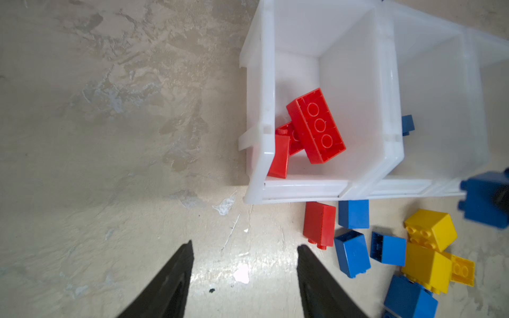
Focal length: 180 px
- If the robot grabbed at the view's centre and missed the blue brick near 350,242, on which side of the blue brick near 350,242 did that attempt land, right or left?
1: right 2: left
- 2: left
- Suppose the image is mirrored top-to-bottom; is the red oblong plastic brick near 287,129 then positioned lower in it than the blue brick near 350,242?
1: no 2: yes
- 2: yes
